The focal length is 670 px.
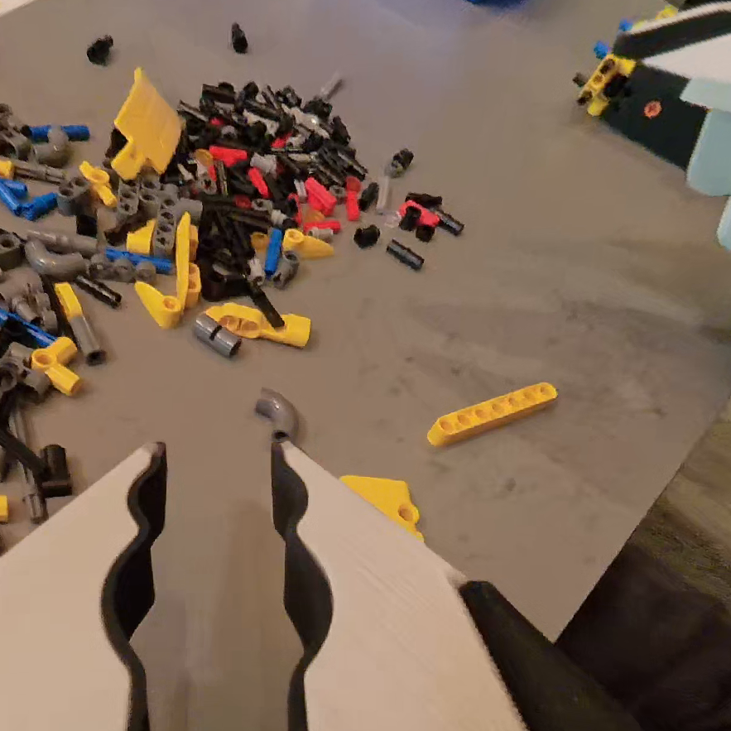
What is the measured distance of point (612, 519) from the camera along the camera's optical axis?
0.795ft

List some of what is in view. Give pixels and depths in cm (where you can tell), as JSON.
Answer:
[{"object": "yellow beam", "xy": [492, 411], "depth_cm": 24.6}, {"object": "grey table", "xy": [507, 205], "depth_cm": 36.0}, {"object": "yellow flat panel", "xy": [382, 493]}]

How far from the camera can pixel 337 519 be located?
0.352 feet

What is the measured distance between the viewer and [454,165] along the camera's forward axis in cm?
36.8

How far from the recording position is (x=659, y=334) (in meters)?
0.327

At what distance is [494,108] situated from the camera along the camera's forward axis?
1.387 feet

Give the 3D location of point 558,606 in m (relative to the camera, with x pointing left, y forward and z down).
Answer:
(-0.057, 0.208, 0.075)

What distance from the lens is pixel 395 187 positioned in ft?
1.109

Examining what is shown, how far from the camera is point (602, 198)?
39.3cm

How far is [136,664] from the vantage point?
72mm

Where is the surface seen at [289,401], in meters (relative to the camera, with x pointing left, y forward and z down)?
(0.027, 0.227, 0.014)
